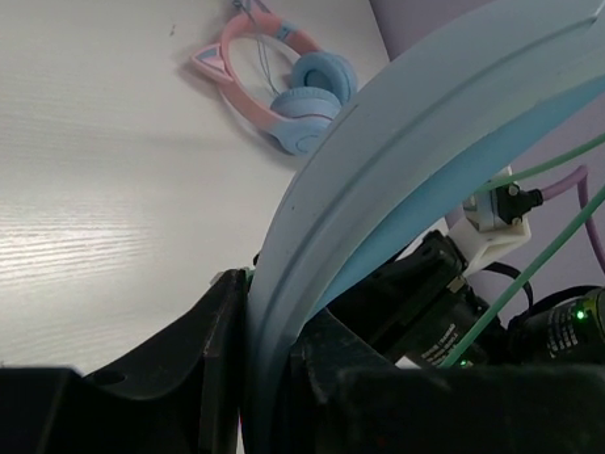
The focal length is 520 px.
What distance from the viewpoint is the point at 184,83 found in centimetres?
54.9

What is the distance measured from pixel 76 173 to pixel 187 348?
1.270 feet

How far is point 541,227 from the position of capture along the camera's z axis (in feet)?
2.490

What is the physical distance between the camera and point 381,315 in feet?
1.019

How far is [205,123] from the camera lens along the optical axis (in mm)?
551

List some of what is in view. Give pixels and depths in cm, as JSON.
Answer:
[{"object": "headband", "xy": [387, 165], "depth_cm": 8.7}]

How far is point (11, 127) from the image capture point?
402 mm

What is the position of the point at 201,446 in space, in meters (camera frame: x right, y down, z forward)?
(-0.014, 0.030, 0.069)

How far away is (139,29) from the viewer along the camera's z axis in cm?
53.0

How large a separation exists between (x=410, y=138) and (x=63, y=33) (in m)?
0.478

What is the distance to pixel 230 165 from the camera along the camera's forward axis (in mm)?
555

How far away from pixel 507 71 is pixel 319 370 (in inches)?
2.18

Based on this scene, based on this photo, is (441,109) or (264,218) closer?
(441,109)

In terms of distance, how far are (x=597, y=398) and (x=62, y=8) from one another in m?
0.549

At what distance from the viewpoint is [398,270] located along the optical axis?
314mm

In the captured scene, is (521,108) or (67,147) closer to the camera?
(521,108)

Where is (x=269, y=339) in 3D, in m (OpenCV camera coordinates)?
(-0.006, 0.021, 0.097)

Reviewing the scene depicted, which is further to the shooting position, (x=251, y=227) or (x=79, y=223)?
(x=251, y=227)
